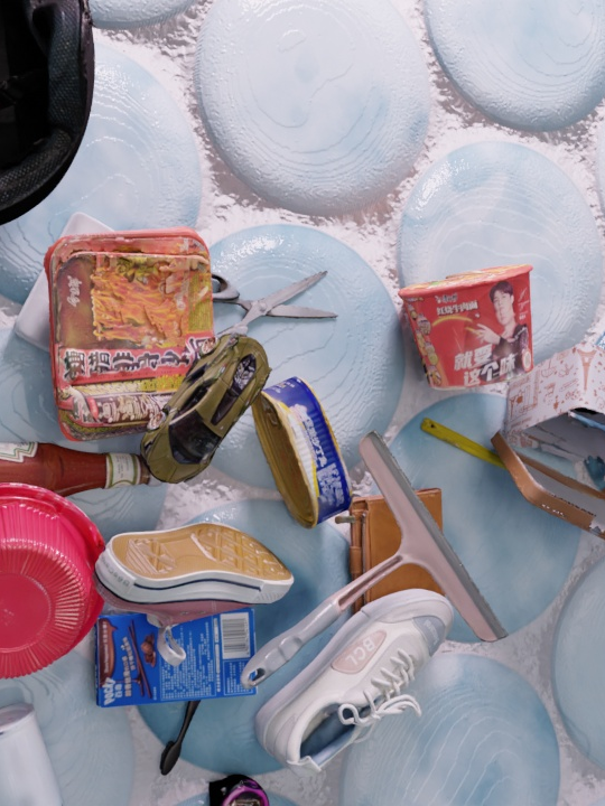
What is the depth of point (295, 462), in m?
1.000
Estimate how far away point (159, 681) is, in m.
0.980
